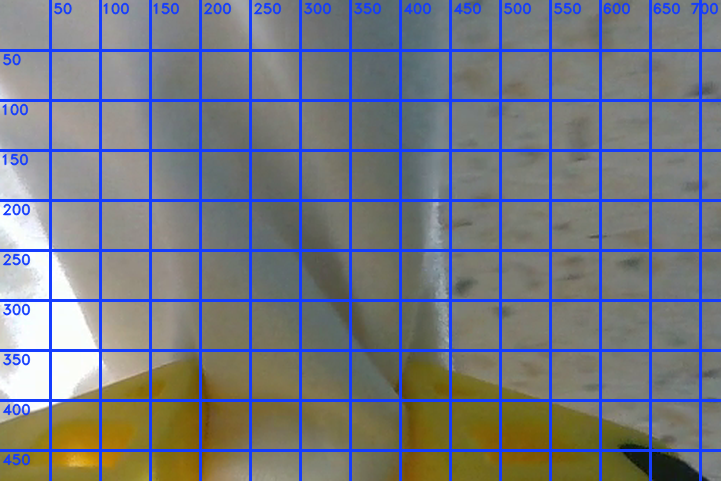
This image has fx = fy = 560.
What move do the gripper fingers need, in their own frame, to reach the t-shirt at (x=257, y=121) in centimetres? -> The t-shirt at (x=257, y=121) is 0.6 cm to the left, 4.2 cm up and 1.6 cm forward.
